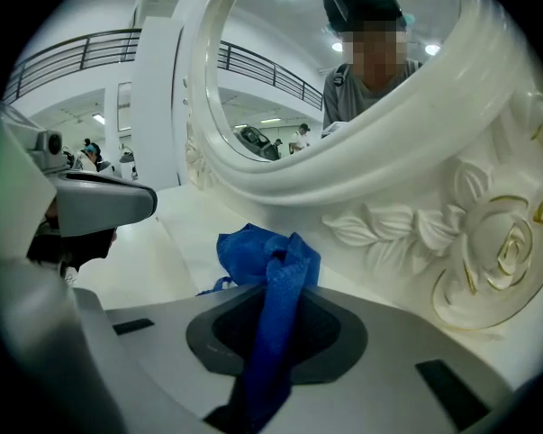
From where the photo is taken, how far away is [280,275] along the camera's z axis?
0.090 m

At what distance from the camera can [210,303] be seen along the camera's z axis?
66 mm

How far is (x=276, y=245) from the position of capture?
117 mm

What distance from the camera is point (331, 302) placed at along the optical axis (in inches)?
2.64

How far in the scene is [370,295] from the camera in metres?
0.108

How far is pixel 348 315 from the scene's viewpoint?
0.053 metres

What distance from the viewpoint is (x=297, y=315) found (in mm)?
83

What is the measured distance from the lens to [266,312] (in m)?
0.081

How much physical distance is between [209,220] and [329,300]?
0.814 feet

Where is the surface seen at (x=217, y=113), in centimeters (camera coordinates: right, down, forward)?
(-11.3, -21.0, 22.9)

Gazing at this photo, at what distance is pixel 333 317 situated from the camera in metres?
0.055

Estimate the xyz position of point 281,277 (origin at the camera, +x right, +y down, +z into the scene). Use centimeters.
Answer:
(0.7, 4.2, 8.9)

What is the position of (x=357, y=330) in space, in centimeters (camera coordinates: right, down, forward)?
(3.5, 4.8, 4.1)

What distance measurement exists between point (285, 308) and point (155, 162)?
957 millimetres
